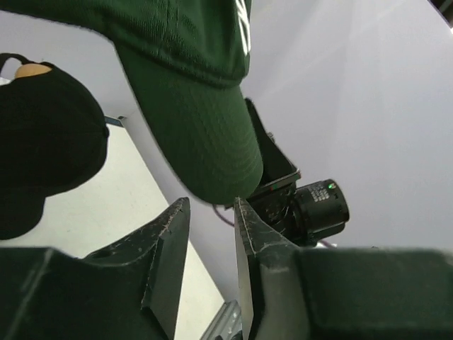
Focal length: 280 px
Gripper aimed at the green cap, within 3.4 centimetres? Answer yes or no.
No.
Where's the black hat located at (54, 131) relative to the claw, left or right?
Left.
How far forward of the tool tip is the green cap, along the tool axis in centimetres? Roughly is fine.
3 centimetres.
Approach-axis distance from fingertips to the black hat located at (54, 131), please. Use centimetres. Roughly is fine.
16 centimetres.
